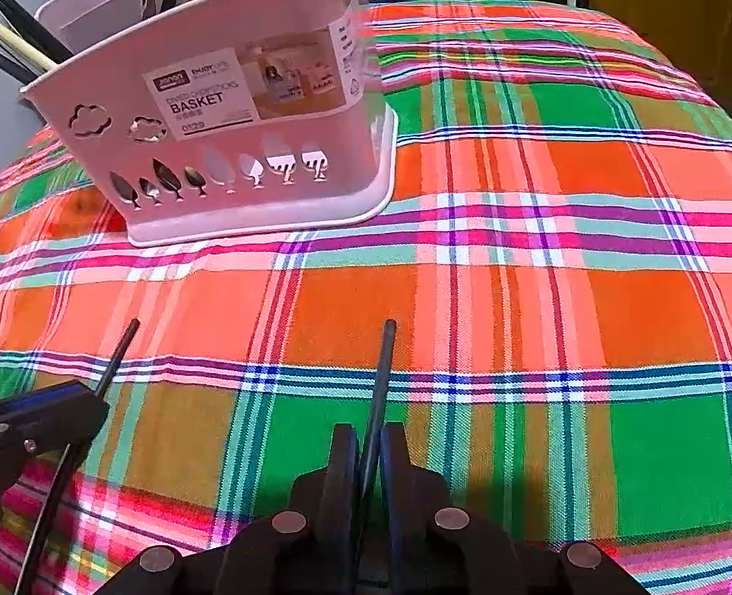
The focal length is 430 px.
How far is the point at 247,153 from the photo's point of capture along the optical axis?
0.529 feet

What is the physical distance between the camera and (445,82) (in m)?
0.228

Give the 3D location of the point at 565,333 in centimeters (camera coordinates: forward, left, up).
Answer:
(13.0, -6.6, -1.1)

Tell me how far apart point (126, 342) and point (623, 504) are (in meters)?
0.197

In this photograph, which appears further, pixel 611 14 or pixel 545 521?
pixel 611 14

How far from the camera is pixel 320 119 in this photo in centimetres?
14.6

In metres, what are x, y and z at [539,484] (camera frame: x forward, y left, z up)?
(0.105, -0.050, -0.052)

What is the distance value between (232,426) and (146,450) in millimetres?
38

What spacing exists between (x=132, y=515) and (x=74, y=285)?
5.47 inches

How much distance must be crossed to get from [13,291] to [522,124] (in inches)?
12.75

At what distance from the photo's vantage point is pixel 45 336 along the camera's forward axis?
180mm

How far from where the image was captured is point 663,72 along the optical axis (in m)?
0.214

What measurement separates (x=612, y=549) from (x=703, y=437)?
47mm

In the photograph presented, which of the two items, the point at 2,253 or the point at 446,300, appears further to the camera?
the point at 2,253

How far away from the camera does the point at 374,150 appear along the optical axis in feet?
0.578

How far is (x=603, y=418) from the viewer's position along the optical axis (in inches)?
4.36

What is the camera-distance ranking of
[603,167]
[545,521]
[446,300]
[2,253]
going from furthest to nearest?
[2,253], [603,167], [446,300], [545,521]

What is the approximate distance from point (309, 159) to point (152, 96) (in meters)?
0.069

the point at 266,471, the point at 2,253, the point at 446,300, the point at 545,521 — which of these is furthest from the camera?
the point at 2,253

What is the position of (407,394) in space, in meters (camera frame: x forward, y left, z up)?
(0.131, -0.013, -0.030)

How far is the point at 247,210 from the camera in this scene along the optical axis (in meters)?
0.187

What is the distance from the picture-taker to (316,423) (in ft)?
0.429

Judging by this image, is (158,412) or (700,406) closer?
(700,406)
